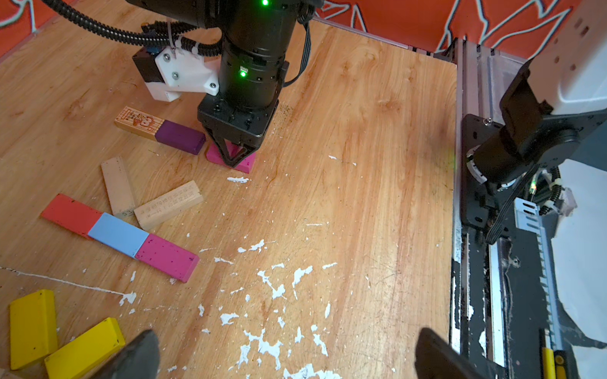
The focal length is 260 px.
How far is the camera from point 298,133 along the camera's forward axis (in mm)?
396

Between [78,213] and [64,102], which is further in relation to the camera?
[64,102]

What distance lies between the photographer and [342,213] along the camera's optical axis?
0.346 meters

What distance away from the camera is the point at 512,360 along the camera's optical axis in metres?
0.298

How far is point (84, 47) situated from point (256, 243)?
1.399 ft

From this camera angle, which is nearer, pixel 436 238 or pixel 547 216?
pixel 436 238

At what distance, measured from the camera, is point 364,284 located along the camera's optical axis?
30.9 cm

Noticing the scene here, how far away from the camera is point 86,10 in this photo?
1.477 feet

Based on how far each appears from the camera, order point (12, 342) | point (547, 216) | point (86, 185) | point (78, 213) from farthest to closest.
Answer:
point (547, 216), point (86, 185), point (78, 213), point (12, 342)

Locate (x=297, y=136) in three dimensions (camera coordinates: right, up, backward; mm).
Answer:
(-10, 74, -393)

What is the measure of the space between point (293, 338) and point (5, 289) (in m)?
0.303

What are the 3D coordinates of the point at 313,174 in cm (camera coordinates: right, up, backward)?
(1.3, 2.0, -36.7)

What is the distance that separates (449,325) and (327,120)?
302 mm

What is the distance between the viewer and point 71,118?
346mm

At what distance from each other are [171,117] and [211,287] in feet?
0.792

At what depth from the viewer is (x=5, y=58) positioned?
373 mm

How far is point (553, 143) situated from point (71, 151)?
0.572m

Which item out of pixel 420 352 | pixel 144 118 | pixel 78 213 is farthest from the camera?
pixel 144 118

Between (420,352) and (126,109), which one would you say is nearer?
(420,352)

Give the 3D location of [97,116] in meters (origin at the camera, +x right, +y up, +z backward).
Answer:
(-0.297, 0.098, -0.354)

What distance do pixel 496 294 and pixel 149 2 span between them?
1.515 feet

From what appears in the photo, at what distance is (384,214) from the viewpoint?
13.99 inches

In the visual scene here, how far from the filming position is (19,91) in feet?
1.154
